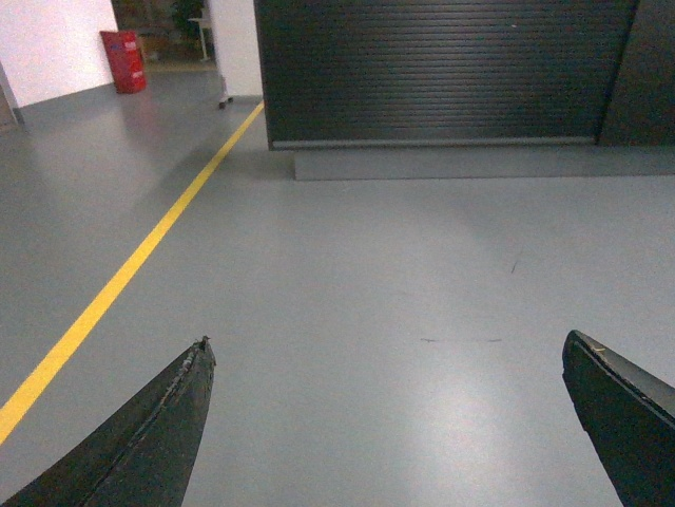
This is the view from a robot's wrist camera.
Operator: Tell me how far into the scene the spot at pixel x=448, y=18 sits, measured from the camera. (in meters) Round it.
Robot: It's 1.42 meters away.
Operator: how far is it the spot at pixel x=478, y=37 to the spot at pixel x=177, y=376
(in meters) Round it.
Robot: Estimated: 1.65 meters.
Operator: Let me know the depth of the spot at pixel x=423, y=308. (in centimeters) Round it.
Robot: Close to 109 centimeters.
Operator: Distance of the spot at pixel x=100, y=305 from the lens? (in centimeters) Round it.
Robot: I'd say 111 centimeters.
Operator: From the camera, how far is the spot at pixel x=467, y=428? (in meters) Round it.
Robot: I'd estimate 0.78 meters.
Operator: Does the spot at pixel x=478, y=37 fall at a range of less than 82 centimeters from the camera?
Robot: no
